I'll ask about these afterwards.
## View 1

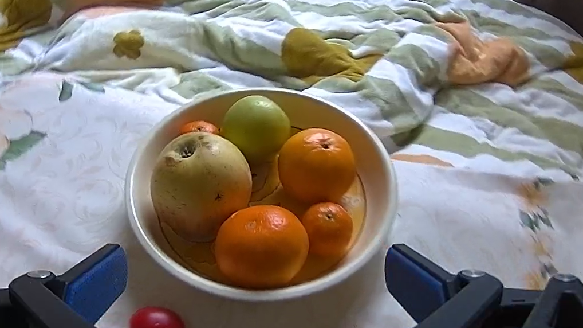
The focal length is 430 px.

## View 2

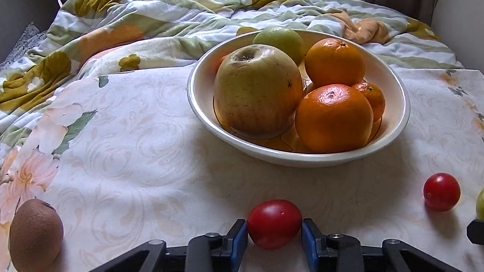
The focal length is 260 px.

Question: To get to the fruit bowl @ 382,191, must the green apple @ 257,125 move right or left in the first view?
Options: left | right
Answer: right

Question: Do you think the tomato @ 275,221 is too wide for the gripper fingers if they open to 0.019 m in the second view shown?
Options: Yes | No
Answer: Yes

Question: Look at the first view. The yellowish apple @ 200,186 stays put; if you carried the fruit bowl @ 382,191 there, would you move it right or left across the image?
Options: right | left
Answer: left

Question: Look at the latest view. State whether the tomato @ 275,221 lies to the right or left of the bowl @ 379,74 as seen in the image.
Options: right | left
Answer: left

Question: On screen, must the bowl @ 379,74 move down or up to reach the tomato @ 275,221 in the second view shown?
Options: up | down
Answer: down

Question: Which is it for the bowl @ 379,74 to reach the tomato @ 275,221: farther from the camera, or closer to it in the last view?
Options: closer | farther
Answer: closer

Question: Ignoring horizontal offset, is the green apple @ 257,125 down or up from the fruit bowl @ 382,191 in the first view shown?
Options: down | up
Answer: up

